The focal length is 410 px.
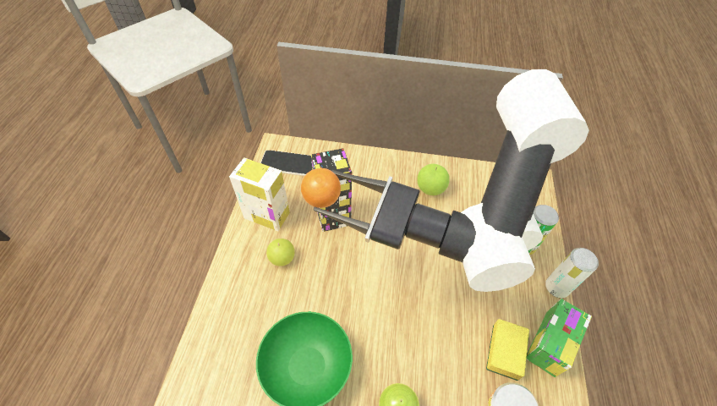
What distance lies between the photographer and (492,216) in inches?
23.27

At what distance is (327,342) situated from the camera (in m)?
0.819

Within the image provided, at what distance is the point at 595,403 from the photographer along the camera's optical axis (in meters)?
1.343

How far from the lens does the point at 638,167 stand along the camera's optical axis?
6.408ft

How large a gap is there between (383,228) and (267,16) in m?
2.430

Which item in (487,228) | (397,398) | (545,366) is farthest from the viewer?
(545,366)

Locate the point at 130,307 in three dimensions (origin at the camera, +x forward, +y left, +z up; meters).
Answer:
(1.494, 0.822, -0.377)

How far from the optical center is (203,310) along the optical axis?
86.3cm

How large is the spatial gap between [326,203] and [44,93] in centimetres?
225.7

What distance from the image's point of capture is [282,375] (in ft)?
2.577

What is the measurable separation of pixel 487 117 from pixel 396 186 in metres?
0.777

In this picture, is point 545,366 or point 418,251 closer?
point 545,366

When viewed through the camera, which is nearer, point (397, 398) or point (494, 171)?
point (494, 171)

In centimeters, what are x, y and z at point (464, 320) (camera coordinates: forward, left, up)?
(86.3, -22.1, -24.6)

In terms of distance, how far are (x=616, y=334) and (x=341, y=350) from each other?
1.187 meters

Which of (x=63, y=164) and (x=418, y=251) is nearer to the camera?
(x=418, y=251)

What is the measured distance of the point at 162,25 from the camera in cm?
173.7

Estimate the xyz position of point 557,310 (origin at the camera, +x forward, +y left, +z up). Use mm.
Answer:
(803, -386, -209)

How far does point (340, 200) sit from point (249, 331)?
32.7cm

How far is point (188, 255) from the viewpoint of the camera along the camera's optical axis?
1.624 meters

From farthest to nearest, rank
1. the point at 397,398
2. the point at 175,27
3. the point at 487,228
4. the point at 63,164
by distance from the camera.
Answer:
the point at 63,164 > the point at 175,27 > the point at 397,398 > the point at 487,228

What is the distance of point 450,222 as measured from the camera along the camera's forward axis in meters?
0.605

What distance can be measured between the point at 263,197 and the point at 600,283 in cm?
137.8
